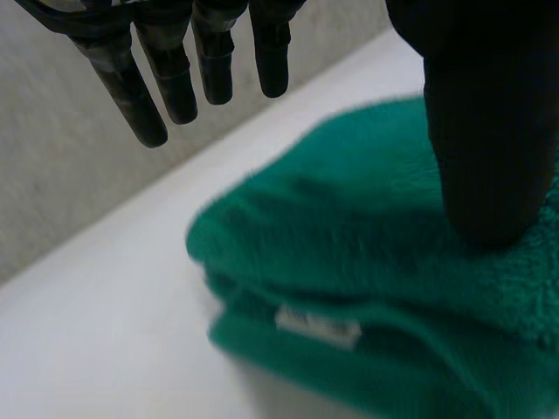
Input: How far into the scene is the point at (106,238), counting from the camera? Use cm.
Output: 51.9cm.
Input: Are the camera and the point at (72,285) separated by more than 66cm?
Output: No.
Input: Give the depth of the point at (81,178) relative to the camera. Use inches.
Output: 23.0in.
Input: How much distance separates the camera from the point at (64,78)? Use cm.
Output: 54.1cm.
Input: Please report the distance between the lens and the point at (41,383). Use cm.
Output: 33.4cm.
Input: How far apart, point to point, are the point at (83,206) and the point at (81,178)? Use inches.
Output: 1.9in.
